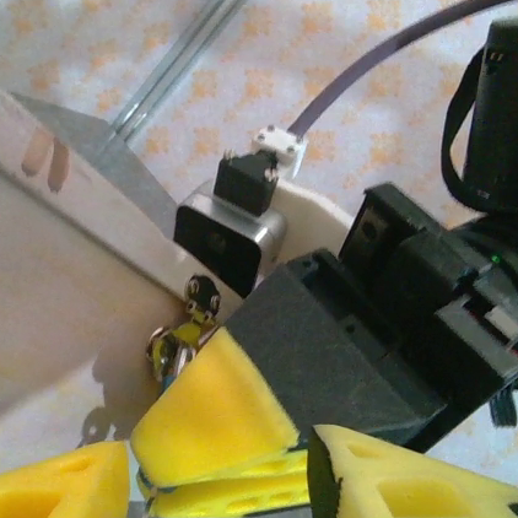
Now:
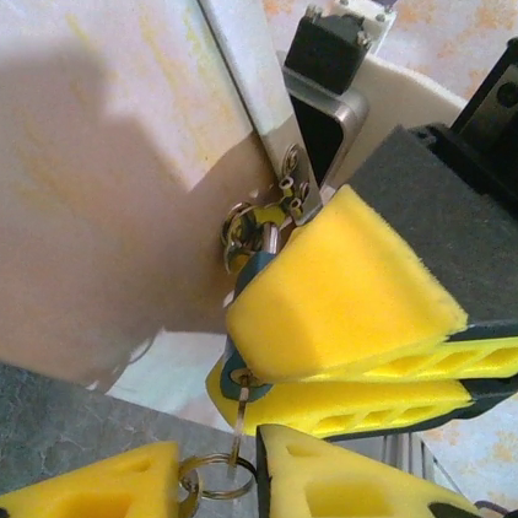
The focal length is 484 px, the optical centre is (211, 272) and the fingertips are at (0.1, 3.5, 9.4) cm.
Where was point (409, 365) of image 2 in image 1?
[276, 465]
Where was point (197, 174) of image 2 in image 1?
[110, 324]
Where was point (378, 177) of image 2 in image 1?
[251, 316]
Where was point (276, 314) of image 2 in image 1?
[164, 436]
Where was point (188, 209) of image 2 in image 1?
[110, 347]
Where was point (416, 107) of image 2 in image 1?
[322, 225]
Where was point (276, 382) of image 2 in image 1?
[169, 485]
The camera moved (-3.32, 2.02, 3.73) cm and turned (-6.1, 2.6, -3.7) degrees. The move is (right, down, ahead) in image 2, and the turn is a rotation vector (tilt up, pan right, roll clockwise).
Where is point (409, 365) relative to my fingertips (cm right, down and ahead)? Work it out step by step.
In image 1: (276, 465)
Lens distortion: small
Without the rotation = (276, 465) rotated by (6.1, -2.6, 3.7) degrees = (241, 410)
Shift in x = 241 − 409 = -168 px
Pixels from centre = 241 − 211 = 30 px
Depth = (focal length × move right − pixels from centre × move ahead) / shift = (484 × (-3.32) − 30 × 3.73) / (-168) = (-1606.88 − 111.9) / (-168) = -1718.78 / (-168) = 10.2 cm
Right of the camera = (x − centre x) × depth / focal length = (409 − 211) × 10.2 / 484 = 4.2 cm
Down from the camera = (y − centre y) × depth / focal length = (365 − 272) × 10.2 / 484 = 2.0 cm
Offset = (right, down, depth) − fingertips = (4.2, 2.0, 10.2) − (0.1, 3.5, 9.4) = (4.1, -1.5, 0.8) cm
Is that point where the fingertips would close? maybe
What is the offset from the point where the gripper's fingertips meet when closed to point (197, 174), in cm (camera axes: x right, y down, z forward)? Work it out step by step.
In image 1: (110, 324)
Lens distortion: small
Without the rotation = (110, 324) rotated by (6.1, -2.6, 3.7) degrees = (86, 265)
Shift in x = 86 − 197 = -111 px
Pixels from centre = 86 − 211 = -125 px
Depth = (focal length × move right − pixels from centre × move ahead) / shift = (484 × (-3.32) − (-125) × 3.73) / (-111) = (-1606.88 − (-466.25)) / (-111) = -1140.63 / (-111) = 10.3 cm
Right of the camera = (x − centre x) × depth / focal length = (197 − 211) × 10.3 / 484 = -0.3 cm
Down from the camera = (y − centre y) × depth / focal length = (174 − 272) × 10.3 / 484 = -2.1 cm
Offset = (right, down, depth) − fingertips = (-0.3, -2.1, 10.3) − (0.1, 3.5, 9.4) = (-0.4, -5.6, 0.9) cm
Is that point where the fingertips would close? no
